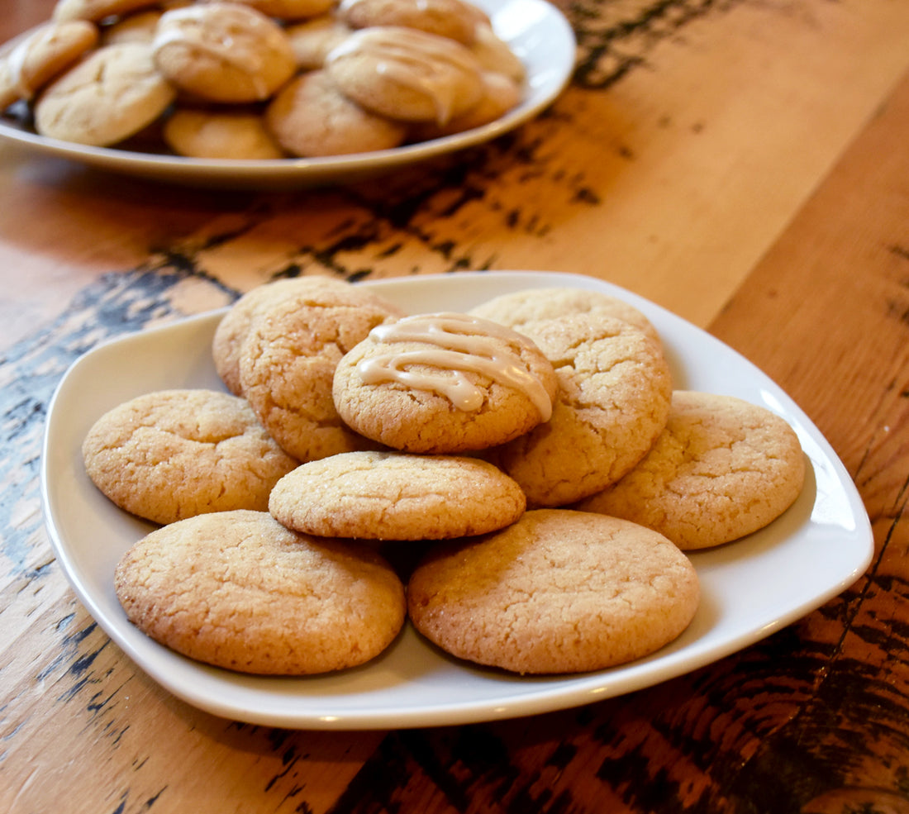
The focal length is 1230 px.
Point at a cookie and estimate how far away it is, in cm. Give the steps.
Position in the image: (259, 595)
Edge pixels: (115, 576), (403, 616)
Apparent size = √((403 - 115)² + (616 - 576)²) = 291 px
Physical size ≈ 6.9 cm
Depth = focal length × physical size / apparent size = 1230 × 6.9 / 291 = 29.2 cm
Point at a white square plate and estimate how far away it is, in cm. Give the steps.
Position in the image: (416, 666)
Edge pixels: (47, 526), (868, 551)
Apparent size = √((868 - 47)² + (551 - 526)²) = 821 px
Physical size ≈ 20.3 cm
Depth = focal length × physical size / apparent size = 1230 × 20.3 / 821 = 30.4 cm
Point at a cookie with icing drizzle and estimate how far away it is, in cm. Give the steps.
Position in the image: (444, 383)
Edge pixels: (333, 386), (556, 382)
Apparent size = √((556 - 333)² + (386 - 382)²) = 223 px
Physical size ≈ 5.7 cm
Depth = focal length × physical size / apparent size = 1230 × 5.7 / 223 = 31.4 cm
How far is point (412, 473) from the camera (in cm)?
29.4
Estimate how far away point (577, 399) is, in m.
0.329
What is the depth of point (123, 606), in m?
0.290
